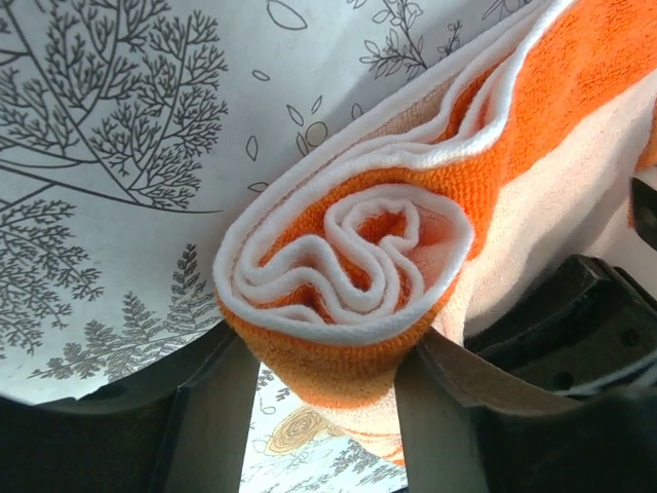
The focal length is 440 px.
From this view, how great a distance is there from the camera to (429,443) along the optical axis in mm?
85

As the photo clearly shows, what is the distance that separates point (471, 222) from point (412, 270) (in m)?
0.025

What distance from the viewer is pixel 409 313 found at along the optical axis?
0.354 feet

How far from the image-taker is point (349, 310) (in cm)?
11.1

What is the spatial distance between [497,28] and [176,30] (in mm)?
97

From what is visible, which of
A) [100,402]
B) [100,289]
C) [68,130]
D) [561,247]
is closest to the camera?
[100,402]

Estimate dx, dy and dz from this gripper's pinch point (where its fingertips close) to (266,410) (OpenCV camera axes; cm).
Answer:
(-2.6, 5.1, 4.5)

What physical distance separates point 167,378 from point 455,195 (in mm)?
85

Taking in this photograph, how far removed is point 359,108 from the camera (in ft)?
0.413

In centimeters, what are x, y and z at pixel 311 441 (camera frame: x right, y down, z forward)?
(-0.9, 10.7, 24.0)

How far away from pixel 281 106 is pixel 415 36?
44 millimetres

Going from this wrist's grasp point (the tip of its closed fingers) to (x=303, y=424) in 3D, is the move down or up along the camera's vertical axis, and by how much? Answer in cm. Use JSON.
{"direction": "down", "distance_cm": 7.0}

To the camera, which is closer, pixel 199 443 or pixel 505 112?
pixel 199 443

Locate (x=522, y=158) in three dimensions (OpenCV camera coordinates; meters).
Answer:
(0.066, -0.030, 0.149)

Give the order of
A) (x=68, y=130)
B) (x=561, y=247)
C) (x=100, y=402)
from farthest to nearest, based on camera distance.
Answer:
(x=561, y=247) > (x=68, y=130) > (x=100, y=402)

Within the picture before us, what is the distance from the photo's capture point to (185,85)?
3.78 inches

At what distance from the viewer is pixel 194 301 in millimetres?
134

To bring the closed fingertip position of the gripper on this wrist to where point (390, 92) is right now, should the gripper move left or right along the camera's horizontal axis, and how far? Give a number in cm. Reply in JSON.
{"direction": "right", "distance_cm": 1.9}

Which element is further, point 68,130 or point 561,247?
point 561,247

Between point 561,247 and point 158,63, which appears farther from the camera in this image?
point 561,247

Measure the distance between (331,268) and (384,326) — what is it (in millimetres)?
20

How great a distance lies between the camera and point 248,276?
0.112 metres

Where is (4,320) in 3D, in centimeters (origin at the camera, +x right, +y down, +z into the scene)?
(-7.7, 1.8, 10.4)

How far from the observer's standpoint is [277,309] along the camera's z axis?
0.360ft

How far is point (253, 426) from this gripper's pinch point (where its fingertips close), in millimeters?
83

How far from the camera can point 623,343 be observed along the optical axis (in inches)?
7.59

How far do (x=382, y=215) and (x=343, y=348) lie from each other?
0.038 meters
